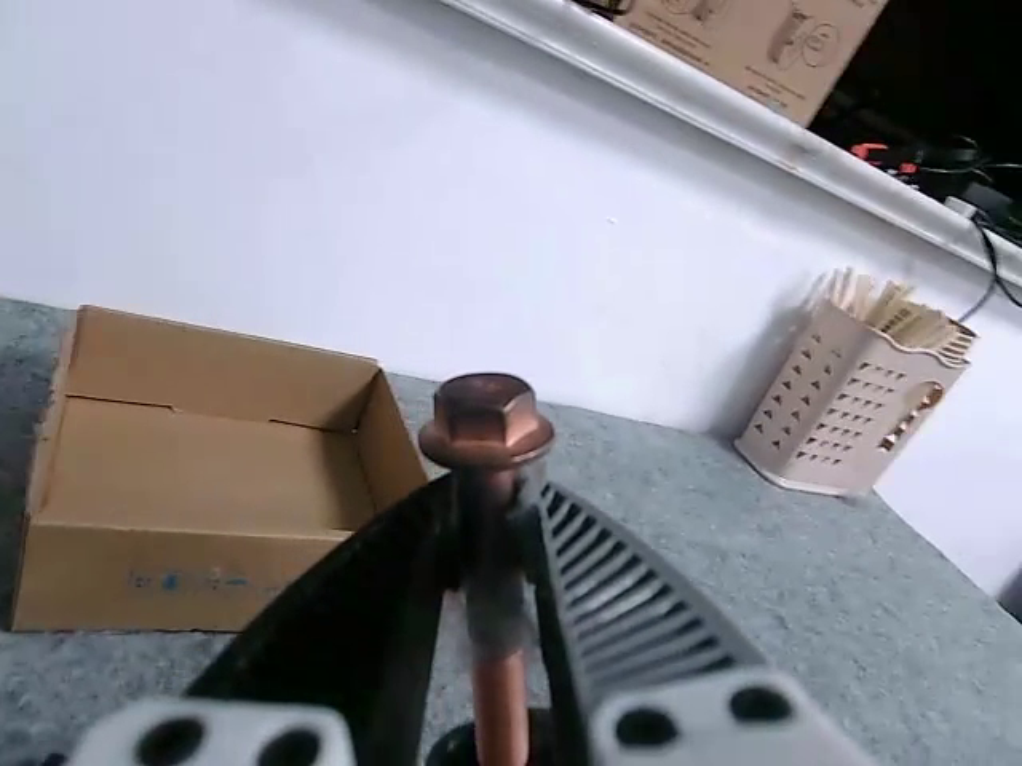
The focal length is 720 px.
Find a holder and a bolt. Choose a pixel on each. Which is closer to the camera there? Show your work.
Holder: pixel (847, 399), depth ≈ 62.0 cm
Bolt: pixel (489, 422), depth ≈ 10.4 cm
Comparison: 10.4 < 62.0
Closer to the camera: bolt
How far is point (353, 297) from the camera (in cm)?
48.2
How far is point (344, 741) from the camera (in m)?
0.072
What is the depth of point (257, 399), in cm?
39.0
